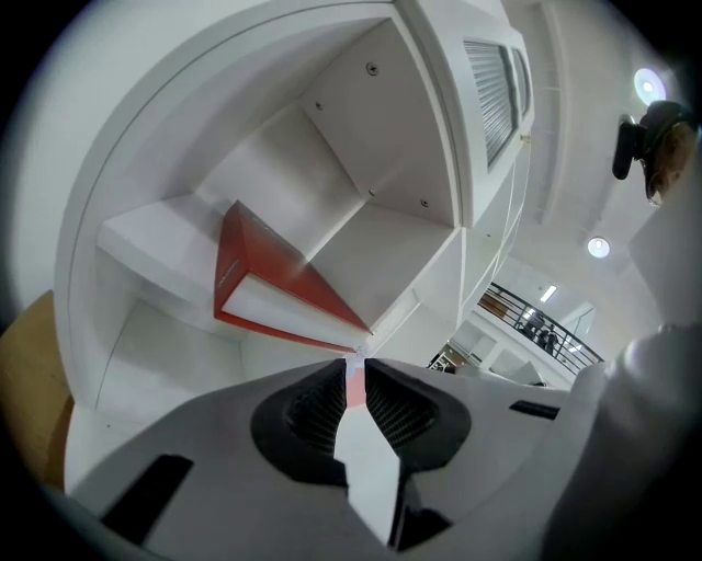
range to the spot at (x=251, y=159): 211 mm.
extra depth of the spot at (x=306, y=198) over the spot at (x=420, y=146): 158 mm.
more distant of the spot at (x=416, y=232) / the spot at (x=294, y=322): The spot at (x=416, y=232).
